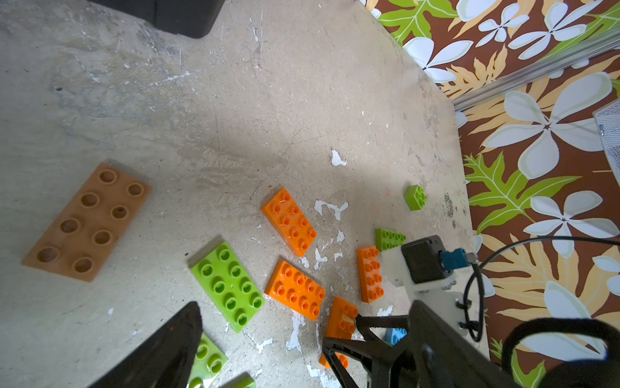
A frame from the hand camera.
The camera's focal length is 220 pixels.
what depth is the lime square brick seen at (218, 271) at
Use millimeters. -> 173mm
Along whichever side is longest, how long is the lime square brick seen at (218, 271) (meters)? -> 0.063m
